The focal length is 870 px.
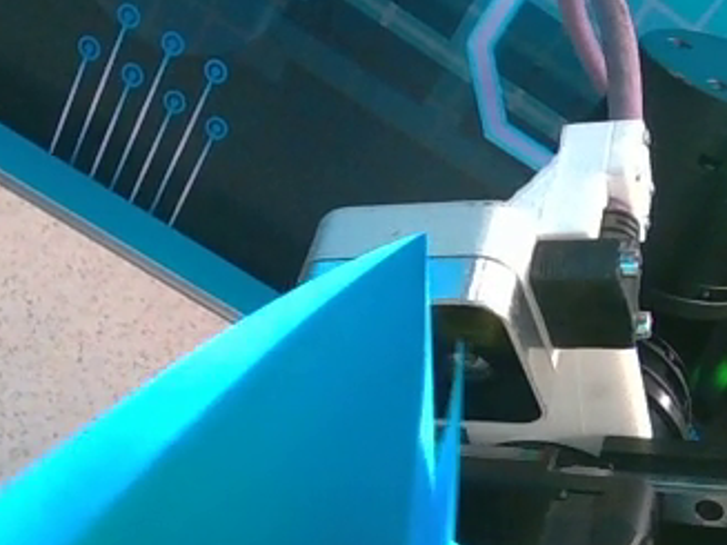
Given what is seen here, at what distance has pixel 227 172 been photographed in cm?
71.6

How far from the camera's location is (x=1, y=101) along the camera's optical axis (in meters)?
0.737

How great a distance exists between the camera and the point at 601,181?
15.4 centimetres

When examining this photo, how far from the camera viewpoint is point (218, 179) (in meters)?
0.721

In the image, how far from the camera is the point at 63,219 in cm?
67.5

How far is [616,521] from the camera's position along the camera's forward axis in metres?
0.161

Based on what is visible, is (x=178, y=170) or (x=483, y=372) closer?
(x=483, y=372)

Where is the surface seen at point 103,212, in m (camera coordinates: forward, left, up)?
(0.717, 0.207, 0.046)

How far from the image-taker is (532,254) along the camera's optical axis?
14.8 centimetres

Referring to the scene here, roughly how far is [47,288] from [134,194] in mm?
167

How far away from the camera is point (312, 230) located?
720 mm

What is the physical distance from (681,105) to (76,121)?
61.3 centimetres

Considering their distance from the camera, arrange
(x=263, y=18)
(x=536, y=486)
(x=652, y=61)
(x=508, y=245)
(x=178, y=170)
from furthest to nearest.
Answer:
(x=178, y=170), (x=263, y=18), (x=652, y=61), (x=536, y=486), (x=508, y=245)

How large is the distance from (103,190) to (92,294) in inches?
6.15

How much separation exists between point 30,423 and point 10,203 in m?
0.213

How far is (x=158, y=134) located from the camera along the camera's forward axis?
0.716 meters

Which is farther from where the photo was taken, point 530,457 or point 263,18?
point 263,18

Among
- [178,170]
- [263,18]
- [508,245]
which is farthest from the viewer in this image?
[178,170]

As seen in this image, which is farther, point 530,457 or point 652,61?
point 652,61

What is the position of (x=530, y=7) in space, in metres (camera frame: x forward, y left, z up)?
(0.613, -0.116, 0.181)

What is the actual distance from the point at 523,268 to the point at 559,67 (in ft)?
1.679

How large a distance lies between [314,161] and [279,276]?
0.108 m

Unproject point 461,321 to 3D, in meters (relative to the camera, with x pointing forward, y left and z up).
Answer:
(0.146, -0.017, -0.008)
